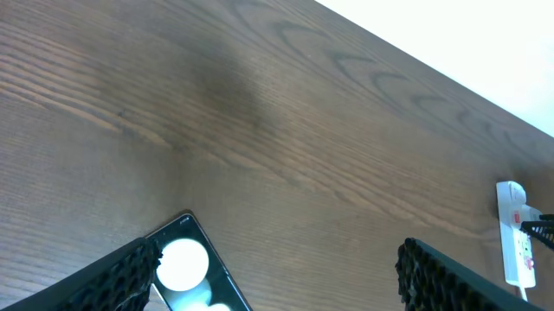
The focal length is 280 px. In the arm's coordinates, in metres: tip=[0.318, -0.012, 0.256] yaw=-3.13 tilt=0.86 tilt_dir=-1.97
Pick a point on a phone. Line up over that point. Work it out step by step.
Phone: at (214, 295)
Going straight down, the gripper lands at: (182, 246)
Offset right in the picture ≈ 0.041 m
Offset up in the picture ≈ -0.053 m
Picture right, in the arm's axes = (cos(yaw), sin(yaw)) = (cos(-3.13), sin(-3.13)) = (-1.000, -0.012)
Picture up, in the arm's axes = (-sin(yaw), cos(yaw)) = (0.012, -1.000)
Move = offset right × picture right + offset up × picture up = 0.041 × (-1.000, -0.012) + (-0.053) × (0.012, -1.000) = (-0.042, 0.053) m
Goal = tip + move = (0.318, -0.012) + (-0.042, 0.053) = (0.276, 0.041) m
Distance to move = √((-0.042)² + 0.053²) = 0.068 m
Lined up already (within 0.02 m)? 0.068 ≥ 0.02, so no
